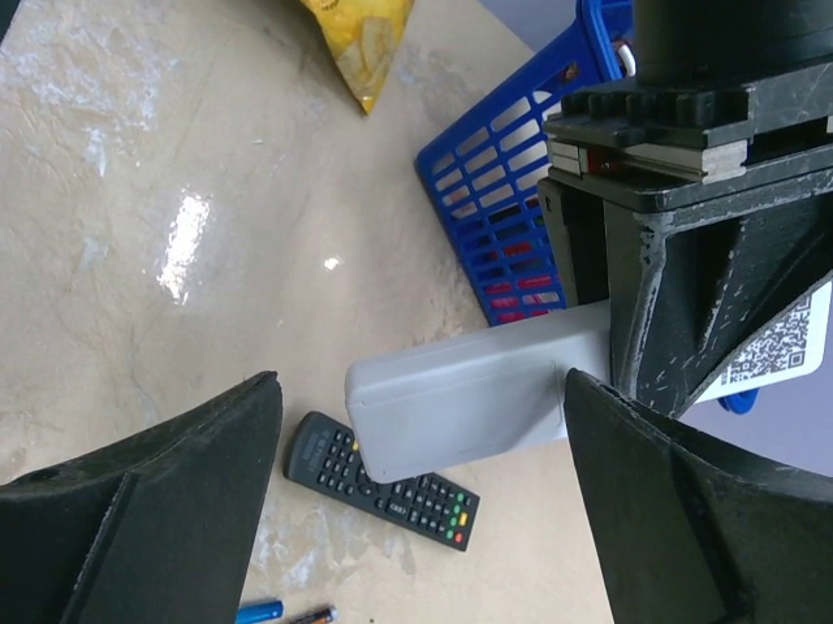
Closer to the TCP: the QR code or the remote control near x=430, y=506? Answer: the QR code
